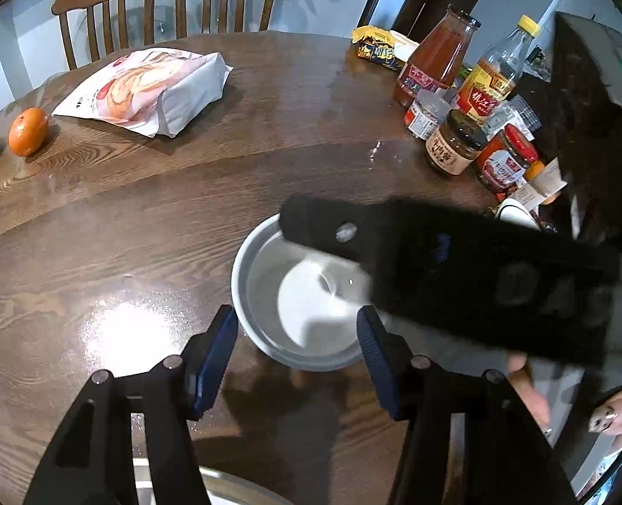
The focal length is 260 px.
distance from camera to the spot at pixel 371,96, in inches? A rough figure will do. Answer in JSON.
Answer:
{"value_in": 12}
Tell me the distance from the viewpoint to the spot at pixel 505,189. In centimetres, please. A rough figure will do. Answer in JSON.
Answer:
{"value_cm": 28}
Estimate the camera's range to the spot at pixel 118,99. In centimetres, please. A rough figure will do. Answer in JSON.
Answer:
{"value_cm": 16}
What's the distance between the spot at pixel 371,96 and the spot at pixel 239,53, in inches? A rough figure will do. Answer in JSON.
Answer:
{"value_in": 8}
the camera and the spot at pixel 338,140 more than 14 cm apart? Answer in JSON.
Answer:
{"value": true}
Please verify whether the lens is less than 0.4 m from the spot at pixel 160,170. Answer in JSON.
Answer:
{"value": true}
